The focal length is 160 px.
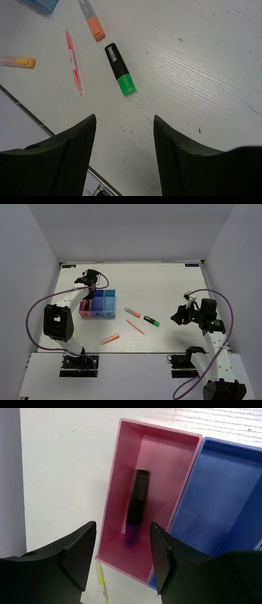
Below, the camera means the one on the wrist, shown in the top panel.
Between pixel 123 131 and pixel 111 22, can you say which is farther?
pixel 111 22

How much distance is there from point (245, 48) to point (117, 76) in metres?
0.21

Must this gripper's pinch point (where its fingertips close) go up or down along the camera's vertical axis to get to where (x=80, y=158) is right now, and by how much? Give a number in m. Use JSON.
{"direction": "down", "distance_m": 0.021}

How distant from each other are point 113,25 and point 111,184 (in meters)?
0.31

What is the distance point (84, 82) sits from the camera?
1.097 ft

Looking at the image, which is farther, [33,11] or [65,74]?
[33,11]

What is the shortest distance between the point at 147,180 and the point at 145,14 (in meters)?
0.31

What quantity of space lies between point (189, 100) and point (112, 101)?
14.1cm

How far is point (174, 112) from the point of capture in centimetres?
27.3

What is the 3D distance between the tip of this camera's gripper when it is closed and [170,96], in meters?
0.15

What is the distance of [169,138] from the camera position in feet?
0.30

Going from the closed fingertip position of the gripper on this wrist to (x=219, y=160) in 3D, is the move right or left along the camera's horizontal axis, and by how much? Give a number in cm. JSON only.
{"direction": "right", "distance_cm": 3.1}

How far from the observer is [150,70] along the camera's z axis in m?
0.29

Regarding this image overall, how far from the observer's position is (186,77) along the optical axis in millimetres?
271

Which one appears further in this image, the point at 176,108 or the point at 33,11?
the point at 33,11

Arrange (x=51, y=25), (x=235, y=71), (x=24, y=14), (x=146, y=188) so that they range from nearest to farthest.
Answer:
(x=235, y=71)
(x=146, y=188)
(x=51, y=25)
(x=24, y=14)

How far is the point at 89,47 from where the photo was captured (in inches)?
13.24

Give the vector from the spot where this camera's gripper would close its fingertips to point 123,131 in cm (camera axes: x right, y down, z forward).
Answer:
(-0.7, 4.1, 14.9)

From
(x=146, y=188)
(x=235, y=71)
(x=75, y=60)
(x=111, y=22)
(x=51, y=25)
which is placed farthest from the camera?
(x=51, y=25)

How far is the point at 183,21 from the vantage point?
28.0 centimetres

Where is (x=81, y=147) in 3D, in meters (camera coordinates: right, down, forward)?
(-0.033, 0.031, 0.105)

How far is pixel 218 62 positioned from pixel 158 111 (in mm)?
127

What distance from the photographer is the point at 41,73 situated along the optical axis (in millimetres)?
373

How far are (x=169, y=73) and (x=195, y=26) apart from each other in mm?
90

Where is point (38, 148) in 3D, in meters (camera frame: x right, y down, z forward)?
(-0.042, 0.022, 0.072)

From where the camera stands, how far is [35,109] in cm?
37.2

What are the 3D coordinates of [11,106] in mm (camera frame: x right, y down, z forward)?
(-296, 15, 392)
